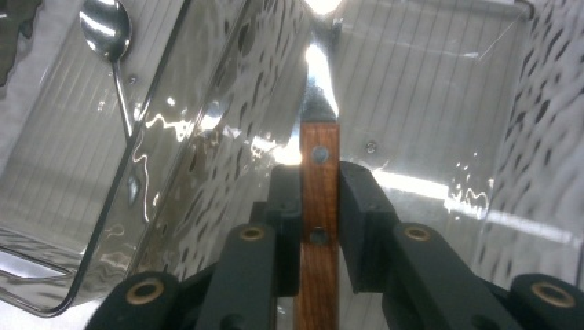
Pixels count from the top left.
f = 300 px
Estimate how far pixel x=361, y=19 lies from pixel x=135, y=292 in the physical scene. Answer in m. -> 0.218
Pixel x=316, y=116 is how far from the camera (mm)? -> 84
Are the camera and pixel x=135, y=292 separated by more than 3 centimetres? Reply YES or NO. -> YES
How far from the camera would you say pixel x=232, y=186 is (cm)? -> 18.9
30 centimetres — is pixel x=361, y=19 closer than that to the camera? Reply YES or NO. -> YES
